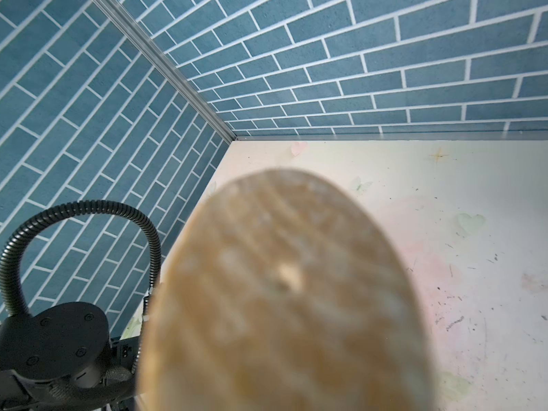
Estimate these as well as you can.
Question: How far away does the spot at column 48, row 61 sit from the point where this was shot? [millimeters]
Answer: The spot at column 48, row 61 is at a depth of 554 millimeters.

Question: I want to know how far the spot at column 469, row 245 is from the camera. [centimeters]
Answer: From the viewpoint of this photo, the spot at column 469, row 245 is 33.4 centimeters away.

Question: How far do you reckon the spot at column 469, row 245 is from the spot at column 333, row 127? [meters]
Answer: The vector from the spot at column 469, row 245 to the spot at column 333, row 127 has a length of 0.392 meters.

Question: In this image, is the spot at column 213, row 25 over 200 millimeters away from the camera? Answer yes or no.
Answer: yes

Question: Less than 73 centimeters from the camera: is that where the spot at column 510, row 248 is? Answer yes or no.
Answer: yes

